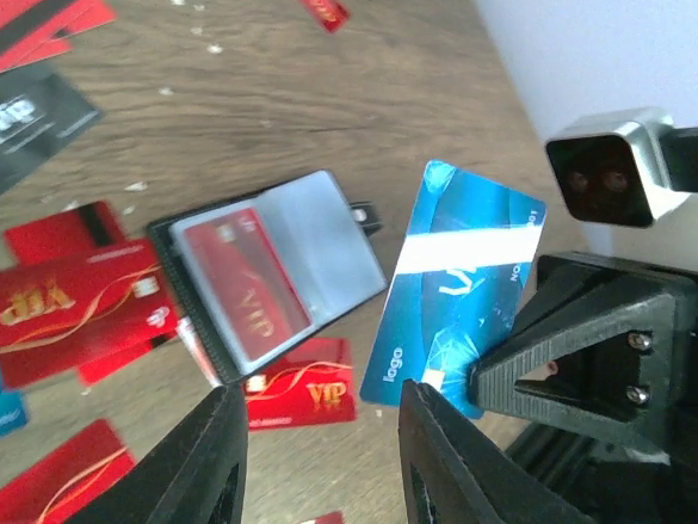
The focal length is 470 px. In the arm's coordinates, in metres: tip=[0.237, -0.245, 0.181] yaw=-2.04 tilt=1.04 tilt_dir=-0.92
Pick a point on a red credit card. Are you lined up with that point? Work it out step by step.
Red credit card: pixel (62, 314)
Spot straight below the gripper: (109, 444)
Gap right in the image: about -0.033 m
Gap up in the image: about 0.058 m
Image right, in the arm's axes = (cos(yaw), sin(yaw)) = (cos(-2.04), sin(-2.04)) = (-0.452, -0.892)
Image up, in the arm's axes = (-sin(yaw), cos(yaw)) = (0.892, -0.452)
Move = gap right * image right + gap up * image up = -0.033 * (-0.452, -0.892) + 0.058 * (0.892, -0.452) = (0.067, 0.003) m
New position = tip + move = (0.237, -0.245) + (0.067, 0.003) = (0.304, -0.242) m
Length of the move = sqrt(0.067^2 + 0.003^2) = 0.067 m
Lined up (within 0.02 m)? 0.067 >= 0.02, so no
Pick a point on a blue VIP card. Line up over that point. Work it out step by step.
Blue VIP card: pixel (474, 232)
Spot straight below the gripper: (109, 444)
Gap right in the image: about 0.070 m
Gap up in the image: about 0.063 m
Image right, in the arm's axes = (cos(yaw), sin(yaw)) = (cos(-2.04), sin(-2.04)) = (-0.452, -0.892)
Image up, in the arm's axes = (-sin(yaw), cos(yaw)) = (0.892, -0.452)
Move = gap right * image right + gap up * image up = 0.070 * (-0.452, -0.892) + 0.063 * (0.892, -0.452) = (0.025, -0.091) m
New position = tip + move = (0.237, -0.245) + (0.025, -0.091) = (0.262, -0.336) m
Length of the move = sqrt(0.025^2 + (-0.091)^2) = 0.094 m
Lined up before the move (within 0.02 m)? 0.094 >= 0.02, so no
